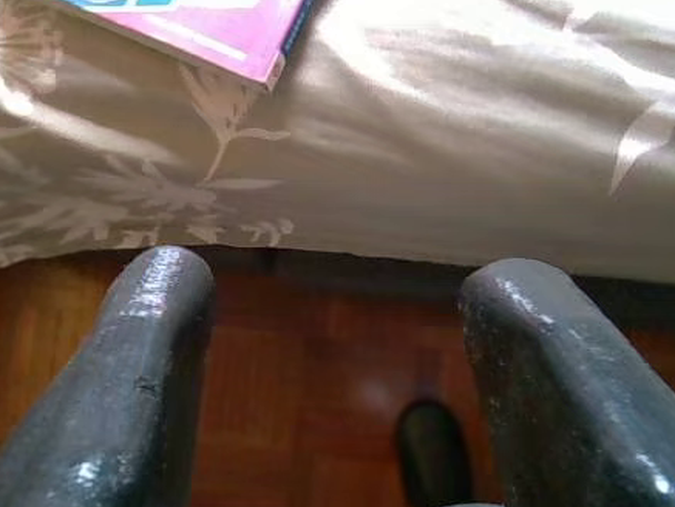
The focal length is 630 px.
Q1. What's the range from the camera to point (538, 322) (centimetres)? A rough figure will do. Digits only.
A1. 8

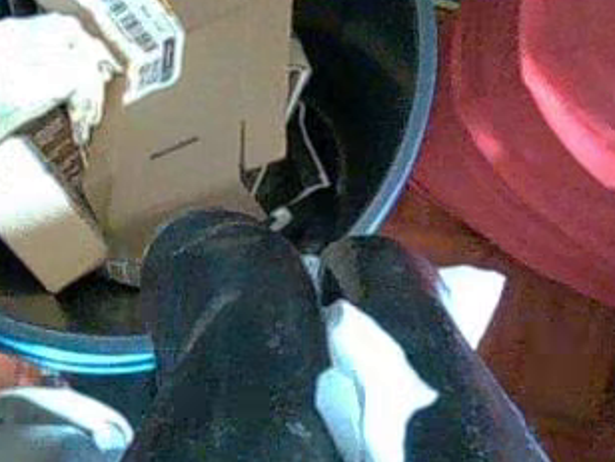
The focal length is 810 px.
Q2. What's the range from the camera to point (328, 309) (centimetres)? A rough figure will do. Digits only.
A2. 7

